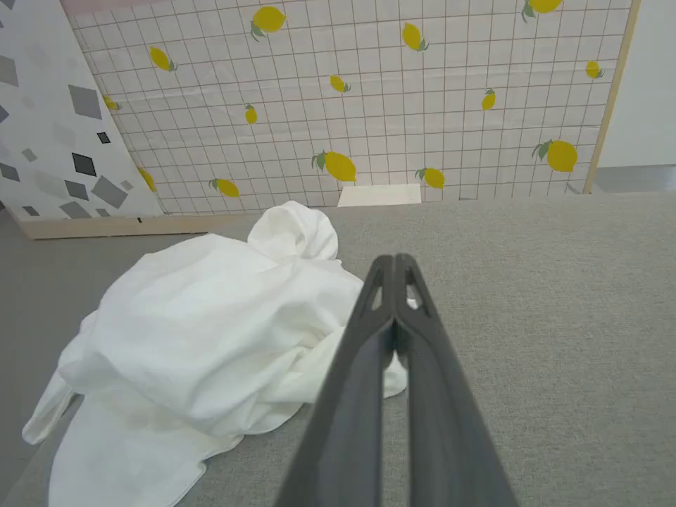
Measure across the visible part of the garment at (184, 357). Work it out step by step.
Real size ≈ 12.7 cm
Edges: (122, 274), (243, 436)
Size in pixels = √((243 − 122)² + (436 − 274)²) = 202 px
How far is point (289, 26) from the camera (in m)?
0.761
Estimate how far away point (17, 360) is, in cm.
79.0
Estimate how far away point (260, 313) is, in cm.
19.2
